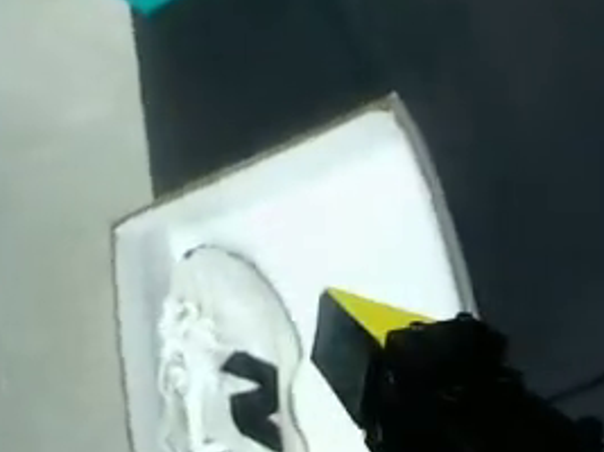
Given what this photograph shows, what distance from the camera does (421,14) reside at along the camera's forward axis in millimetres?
441

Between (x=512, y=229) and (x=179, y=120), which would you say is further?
(x=179, y=120)

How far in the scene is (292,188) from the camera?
474 mm

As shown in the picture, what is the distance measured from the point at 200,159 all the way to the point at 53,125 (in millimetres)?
1629

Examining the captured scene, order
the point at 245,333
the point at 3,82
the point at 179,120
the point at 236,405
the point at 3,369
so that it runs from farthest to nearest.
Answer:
the point at 3,82, the point at 3,369, the point at 179,120, the point at 245,333, the point at 236,405

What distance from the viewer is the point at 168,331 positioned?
40.1cm

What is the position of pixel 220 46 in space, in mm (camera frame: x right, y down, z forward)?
(-93, -215, 539)

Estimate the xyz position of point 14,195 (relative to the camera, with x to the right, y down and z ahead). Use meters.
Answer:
(-1.258, -0.097, 1.843)

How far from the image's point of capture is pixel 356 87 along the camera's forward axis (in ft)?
1.519

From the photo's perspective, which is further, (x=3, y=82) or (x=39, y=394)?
(x=3, y=82)

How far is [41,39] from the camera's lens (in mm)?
1966

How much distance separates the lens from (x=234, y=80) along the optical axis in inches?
20.67

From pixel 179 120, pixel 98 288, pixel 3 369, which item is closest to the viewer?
pixel 179 120

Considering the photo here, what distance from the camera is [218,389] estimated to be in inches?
14.99

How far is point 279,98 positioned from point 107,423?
4.607 feet

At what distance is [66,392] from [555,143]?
5.629 ft

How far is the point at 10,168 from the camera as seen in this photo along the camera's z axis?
190.1 cm

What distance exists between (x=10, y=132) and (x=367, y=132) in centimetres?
213.8

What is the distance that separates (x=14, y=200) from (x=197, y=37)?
67.71 inches

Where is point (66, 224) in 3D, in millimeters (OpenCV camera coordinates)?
(-890, 19, 1679)

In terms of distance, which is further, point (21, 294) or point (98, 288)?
point (21, 294)

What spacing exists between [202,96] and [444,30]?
28.9 centimetres

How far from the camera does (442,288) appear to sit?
16.01 inches
